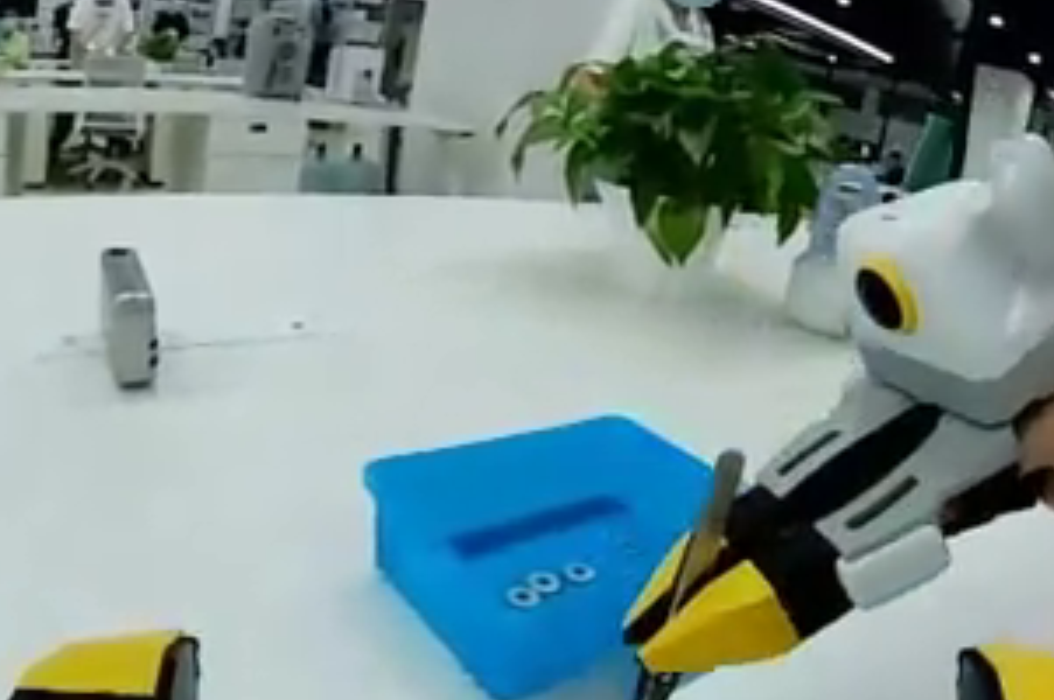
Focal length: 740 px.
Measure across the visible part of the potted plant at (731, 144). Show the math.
True span ~ 31.6 cm
Endpoints: (564, 177), (829, 126)
Span in pixels = sqrt((829 - 564)**2 + (177 - 126)**2) = 270 px
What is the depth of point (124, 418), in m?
0.390
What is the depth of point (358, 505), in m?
0.371
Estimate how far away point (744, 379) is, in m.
0.667
